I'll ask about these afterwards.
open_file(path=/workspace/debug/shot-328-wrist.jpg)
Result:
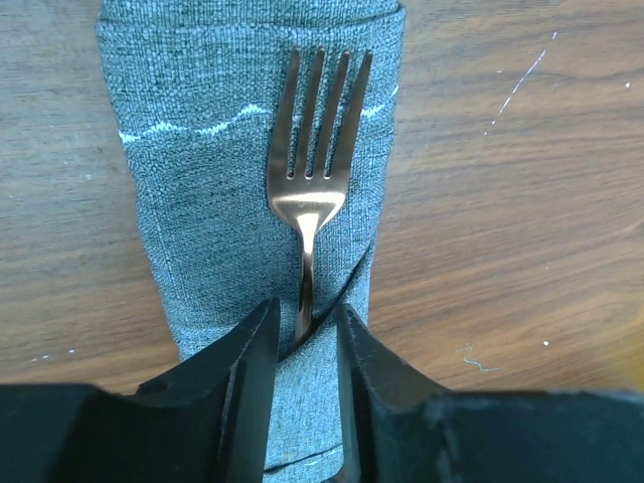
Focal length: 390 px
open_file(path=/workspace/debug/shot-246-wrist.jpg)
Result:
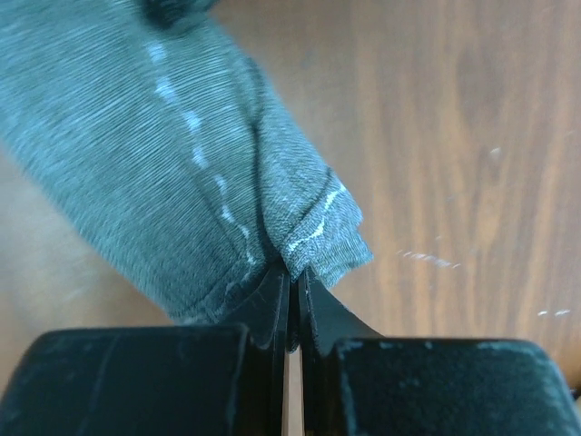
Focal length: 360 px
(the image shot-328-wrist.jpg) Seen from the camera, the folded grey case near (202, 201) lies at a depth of 124 millimeters.
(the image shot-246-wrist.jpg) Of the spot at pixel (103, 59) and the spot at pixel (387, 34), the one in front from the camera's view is the spot at pixel (103, 59).
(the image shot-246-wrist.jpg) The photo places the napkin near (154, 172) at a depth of 114 millimeters.
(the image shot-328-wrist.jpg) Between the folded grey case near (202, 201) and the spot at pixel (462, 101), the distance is 107 millimeters.
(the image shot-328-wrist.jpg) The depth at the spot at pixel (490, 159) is 174 millimeters.
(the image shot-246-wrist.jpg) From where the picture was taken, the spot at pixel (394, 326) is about 200 millimeters away.
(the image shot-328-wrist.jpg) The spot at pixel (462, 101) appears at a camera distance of 155 millimeters.
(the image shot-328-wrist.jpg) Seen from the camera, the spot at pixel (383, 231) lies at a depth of 179 millimeters.
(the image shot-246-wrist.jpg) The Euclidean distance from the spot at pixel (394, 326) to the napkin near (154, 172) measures 151 millimeters.
